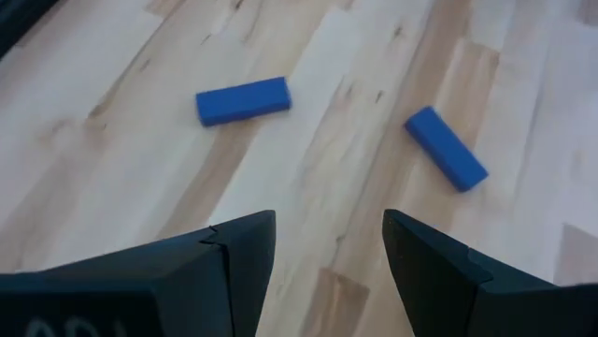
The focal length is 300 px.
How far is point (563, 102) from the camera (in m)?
0.289
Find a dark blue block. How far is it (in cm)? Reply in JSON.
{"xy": [455, 160], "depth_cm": 24.6}
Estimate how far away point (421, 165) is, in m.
0.258
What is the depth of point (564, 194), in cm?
25.9
